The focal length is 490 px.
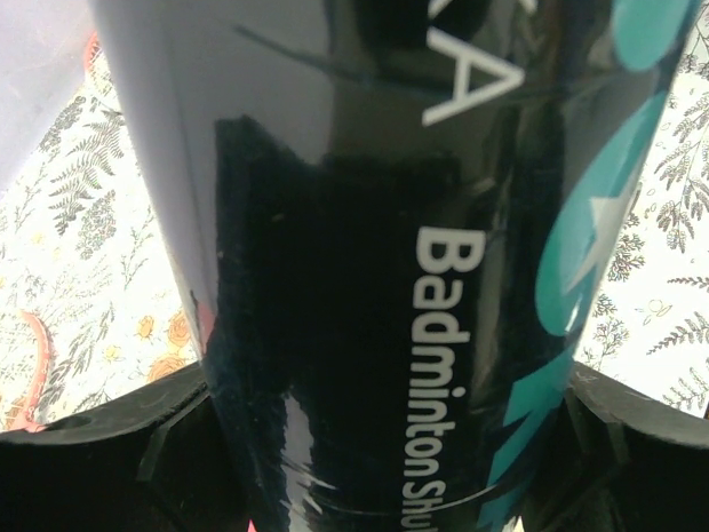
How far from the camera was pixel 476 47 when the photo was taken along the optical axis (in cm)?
4.5

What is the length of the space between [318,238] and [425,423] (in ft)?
0.107

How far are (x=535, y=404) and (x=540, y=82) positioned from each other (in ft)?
0.165

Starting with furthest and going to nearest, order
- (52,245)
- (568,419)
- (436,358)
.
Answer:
1. (52,245)
2. (568,419)
3. (436,358)

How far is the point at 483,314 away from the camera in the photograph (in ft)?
0.202

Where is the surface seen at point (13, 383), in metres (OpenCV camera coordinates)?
(-0.303, 0.105, 0.464)

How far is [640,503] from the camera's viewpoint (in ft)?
0.210

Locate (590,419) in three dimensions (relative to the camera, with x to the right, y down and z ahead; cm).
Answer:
(4.1, 2.6, 8.1)

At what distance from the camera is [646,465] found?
0.206ft

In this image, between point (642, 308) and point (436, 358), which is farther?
point (642, 308)

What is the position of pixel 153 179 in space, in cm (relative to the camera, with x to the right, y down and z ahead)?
(-2.6, -1.1, 6.6)

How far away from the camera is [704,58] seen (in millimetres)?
296

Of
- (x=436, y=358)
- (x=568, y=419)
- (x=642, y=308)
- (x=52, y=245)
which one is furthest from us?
(x=52, y=245)

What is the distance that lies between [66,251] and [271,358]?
1.688ft

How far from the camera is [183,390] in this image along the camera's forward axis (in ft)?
0.311

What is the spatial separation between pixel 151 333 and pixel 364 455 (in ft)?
1.247

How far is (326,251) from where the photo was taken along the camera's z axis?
0.190 feet

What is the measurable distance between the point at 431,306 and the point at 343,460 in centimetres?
3.1

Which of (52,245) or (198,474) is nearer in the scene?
(198,474)

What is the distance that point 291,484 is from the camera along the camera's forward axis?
0.084m

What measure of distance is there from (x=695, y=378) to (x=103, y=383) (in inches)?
16.62

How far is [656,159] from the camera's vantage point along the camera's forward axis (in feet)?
0.940

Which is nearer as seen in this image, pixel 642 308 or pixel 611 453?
pixel 611 453
